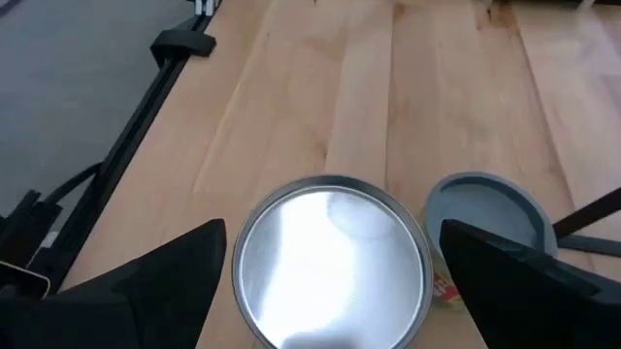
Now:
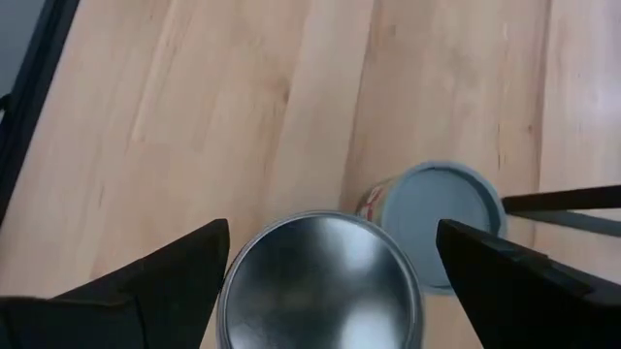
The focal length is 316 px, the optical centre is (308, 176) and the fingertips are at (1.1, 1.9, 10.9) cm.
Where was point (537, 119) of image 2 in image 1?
[554, 162]
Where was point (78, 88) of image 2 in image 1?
[154, 157]
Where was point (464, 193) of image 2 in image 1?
[502, 202]
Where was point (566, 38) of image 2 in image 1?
[557, 104]
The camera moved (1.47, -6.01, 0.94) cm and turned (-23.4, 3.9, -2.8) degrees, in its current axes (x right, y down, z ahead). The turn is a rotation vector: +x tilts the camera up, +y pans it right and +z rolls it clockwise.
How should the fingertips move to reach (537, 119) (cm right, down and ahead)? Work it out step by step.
In image 1: (554, 162)
Lens distortion: small
Without the rotation = (554, 162) rotated by (23.4, -3.9, 2.8) degrees = (546, 40)
Shift in y = 40 - 119 = -79 px
Pixels from centre = 40 - 176 = -136 px
Depth = (focal length * move down - pixels from centre * move ahead) / shift = (316 * (-6.01) - (-136) * 0.94) / (-79) = (-1899.16 - (-127.84)) / (-79) = -1771.32 / (-79) = 22.4 cm
Right of the camera: about 16.4 cm
Down from the camera: about -4.1 cm
Offset = (right, down, depth) - fingertips = (16.4, -4.1, 22.4) - (1.1, 1.9, 10.9) = (15.3, -6.0, 11.5) cm
Is that point where the fingertips would close? no
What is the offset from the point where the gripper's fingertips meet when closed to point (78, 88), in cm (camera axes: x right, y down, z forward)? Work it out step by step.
In image 1: (154, 157)
Lens distortion: small
Without the rotation = (154, 157) rotated by (23.4, -3.9, 2.8) degrees = (109, 2)
Shift in y = 2 - 88 = -86 px
Pixels from centre = 2 - 176 = -174 px
Depth = (focal length * move down - pixels from centre * move ahead) / shift = (316 * (-6.01) - (-174) * 0.94) / (-86) = (-1899.16 - (-163.56)) / (-86) = -1735.6 / (-86) = 20.2 cm
Right of the camera: about -15.0 cm
Down from the camera: about -5.7 cm
Offset = (right, down, depth) - fingertips = (-15.0, -5.7, 20.2) - (1.1, 1.9, 10.9) = (-16.1, -7.6, 9.3) cm
Is that point where the fingertips would close? no
